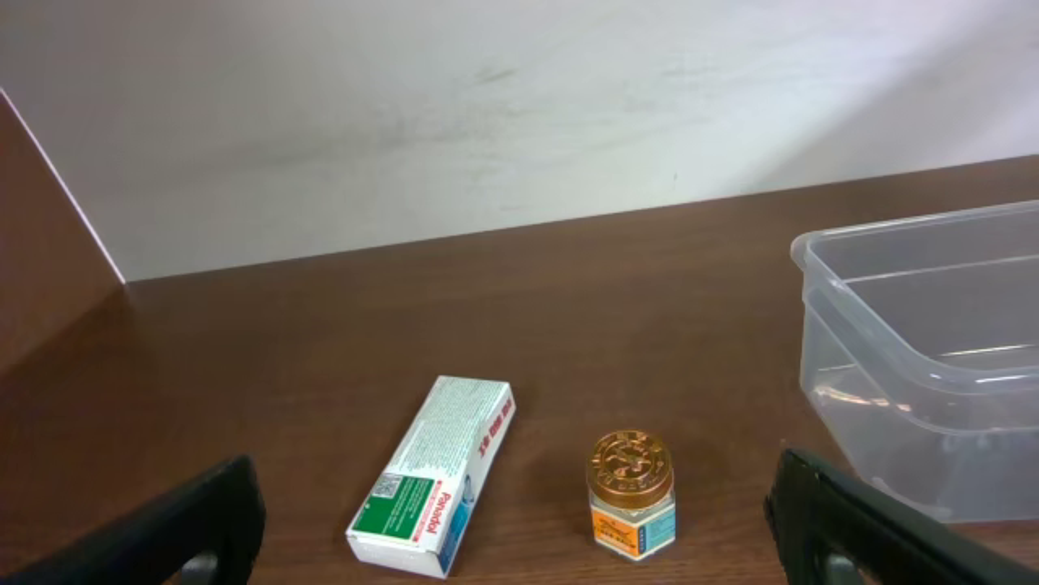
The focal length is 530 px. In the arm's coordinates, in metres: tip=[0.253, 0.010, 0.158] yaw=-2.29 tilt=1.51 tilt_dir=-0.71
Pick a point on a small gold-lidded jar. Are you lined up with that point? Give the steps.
Small gold-lidded jar: pixel (629, 462)
Going straight down, the gripper lands: below the picture
Gap right in the picture ≈ 0.033 m
Gap up in the picture ≈ 0.106 m
Picture right, in the arm's axes = (cos(yaw), sin(yaw)) = (cos(-2.29), sin(-2.29)) = (-0.659, -0.752)
Picture up, in the arm's axes = (-sin(yaw), cos(yaw)) = (0.752, -0.659)
Move = gap right * picture right + gap up * picture up = 0.033 * (-0.659, -0.752) + 0.106 * (0.752, -0.659) = (0.058, -0.095) m
Target = tip + move = (0.253, 0.010) + (0.058, -0.095) = (0.311, -0.085) m
Distance to move = sqrt(0.058^2 + (-0.095)^2) = 0.111 m
Lined up (within 0.02 m)? 0.111 >= 0.02, so no
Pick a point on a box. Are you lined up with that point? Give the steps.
Box: pixel (406, 530)
Going straight down, the gripper lands: below the picture
Gap right in the picture ≈ -0.077 m
Gap up in the picture ≈ 0.096 m
Picture right, in the arm's axes = (cos(yaw), sin(yaw)) = (cos(-2.29), sin(-2.29)) = (-0.659, -0.752)
Picture up, in the arm's axes = (-sin(yaw), cos(yaw)) = (0.752, -0.659)
Move = gap right * picture right + gap up * picture up = -0.077 * (-0.659, -0.752) + 0.096 * (0.752, -0.659) = (0.123, -0.005) m
Target = tip + move = (0.253, 0.010) + (0.123, -0.005) = (0.376, 0.005) m
Distance to move = sqrt(0.123^2 + (-0.005)^2) = 0.123 m
Lined up (within 0.02 m)? 0.123 >= 0.02, so no
